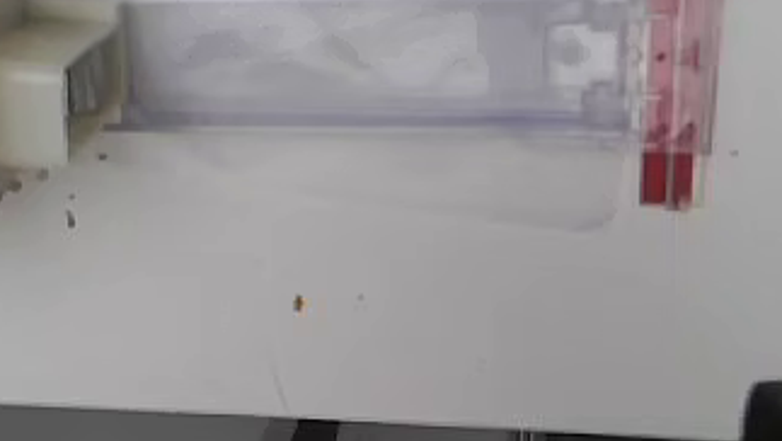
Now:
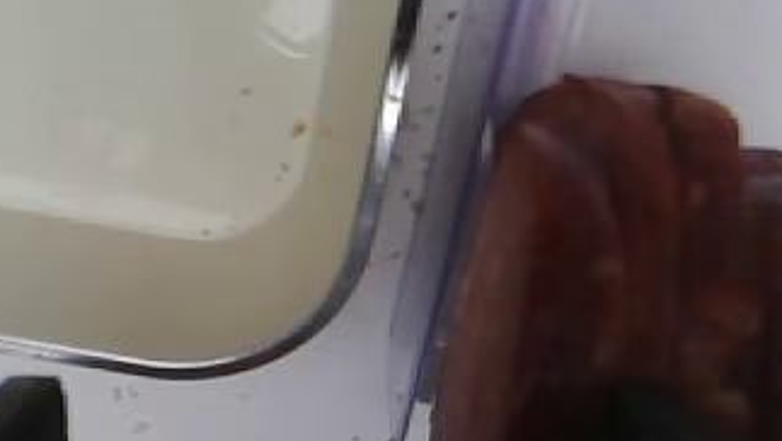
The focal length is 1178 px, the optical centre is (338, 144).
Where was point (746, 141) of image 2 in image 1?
out of view
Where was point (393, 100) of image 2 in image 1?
out of view
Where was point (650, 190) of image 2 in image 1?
out of view
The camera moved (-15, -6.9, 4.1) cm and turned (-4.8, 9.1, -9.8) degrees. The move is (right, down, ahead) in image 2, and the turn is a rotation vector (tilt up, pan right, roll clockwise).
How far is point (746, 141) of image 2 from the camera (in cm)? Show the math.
Match in image 1: out of view, so can't triangulate
Estimated depth ≈ 18.4 cm
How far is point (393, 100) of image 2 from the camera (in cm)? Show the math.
Match in image 1: out of view, so can't triangulate
Estimated depth ≈ 15.9 cm
